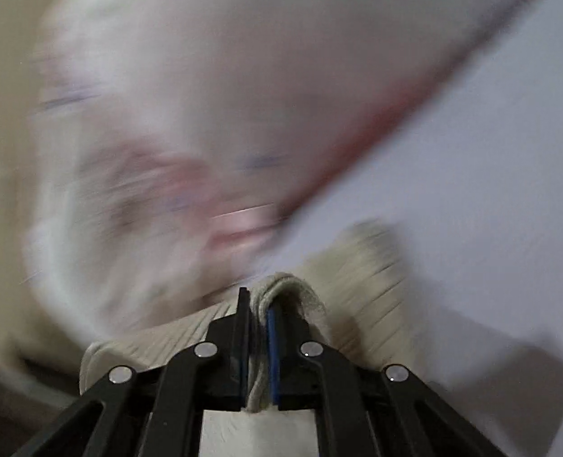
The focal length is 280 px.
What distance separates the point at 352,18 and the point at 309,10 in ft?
0.116

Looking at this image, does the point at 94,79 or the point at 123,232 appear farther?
the point at 123,232

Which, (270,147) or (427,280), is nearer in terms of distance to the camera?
(427,280)

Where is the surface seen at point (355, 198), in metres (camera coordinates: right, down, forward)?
(0.071, -0.029, 0.258)

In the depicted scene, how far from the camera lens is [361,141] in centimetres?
27.7

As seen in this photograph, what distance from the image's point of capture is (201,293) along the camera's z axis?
13.71 inches

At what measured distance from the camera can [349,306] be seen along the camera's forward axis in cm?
16.7

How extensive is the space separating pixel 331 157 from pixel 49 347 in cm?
148.6

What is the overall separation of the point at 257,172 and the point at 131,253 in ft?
0.724

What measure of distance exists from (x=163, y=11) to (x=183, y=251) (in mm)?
289

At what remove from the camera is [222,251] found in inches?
13.51

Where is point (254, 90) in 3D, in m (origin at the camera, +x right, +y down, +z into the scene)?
(-0.022, -0.125, 0.227)

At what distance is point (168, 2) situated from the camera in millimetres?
164

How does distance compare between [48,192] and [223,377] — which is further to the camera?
[48,192]

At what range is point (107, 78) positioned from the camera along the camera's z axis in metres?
0.252

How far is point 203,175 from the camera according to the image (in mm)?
319

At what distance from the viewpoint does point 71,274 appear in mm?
402

